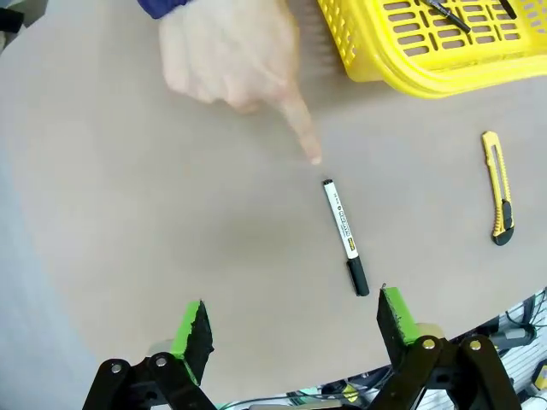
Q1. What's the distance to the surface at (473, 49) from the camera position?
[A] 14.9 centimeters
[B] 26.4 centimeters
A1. [B]

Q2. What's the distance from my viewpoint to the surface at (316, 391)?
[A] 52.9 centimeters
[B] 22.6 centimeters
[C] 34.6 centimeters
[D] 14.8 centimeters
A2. [A]

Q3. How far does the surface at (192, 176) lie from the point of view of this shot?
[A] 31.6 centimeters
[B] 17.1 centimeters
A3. [A]

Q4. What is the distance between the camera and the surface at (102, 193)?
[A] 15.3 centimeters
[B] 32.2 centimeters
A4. [B]

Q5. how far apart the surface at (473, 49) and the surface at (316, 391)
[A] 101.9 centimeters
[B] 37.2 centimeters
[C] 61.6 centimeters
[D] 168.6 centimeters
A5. [C]

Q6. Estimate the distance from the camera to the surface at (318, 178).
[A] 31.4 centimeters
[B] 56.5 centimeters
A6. [A]

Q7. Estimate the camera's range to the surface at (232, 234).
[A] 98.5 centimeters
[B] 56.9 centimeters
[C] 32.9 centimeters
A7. [C]

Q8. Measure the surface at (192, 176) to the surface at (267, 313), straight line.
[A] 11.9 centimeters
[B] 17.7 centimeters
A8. [B]

